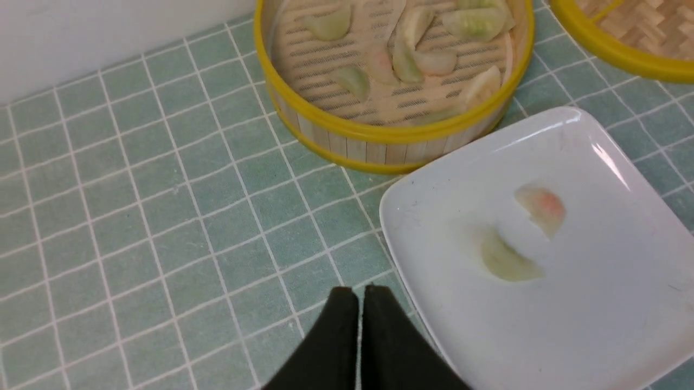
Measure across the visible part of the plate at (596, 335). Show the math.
Real span ≈ 24.3 cm
Edges: (428, 329), (670, 209)
Span in pixels = √((670 − 428)² + (329 − 209)²) = 270 px
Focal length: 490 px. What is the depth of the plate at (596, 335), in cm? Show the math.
Distance = focal length × real span ÷ span in pixels = 490 × 24.3 ÷ 270 = 44.1 cm
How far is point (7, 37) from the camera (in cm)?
45.1
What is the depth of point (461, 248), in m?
0.438
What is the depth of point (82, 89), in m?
0.518
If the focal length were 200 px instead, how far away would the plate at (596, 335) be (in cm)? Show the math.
Distance = focal length × real span ÷ span in pixels = 200 × 24.3 ÷ 270 = 18.0 cm
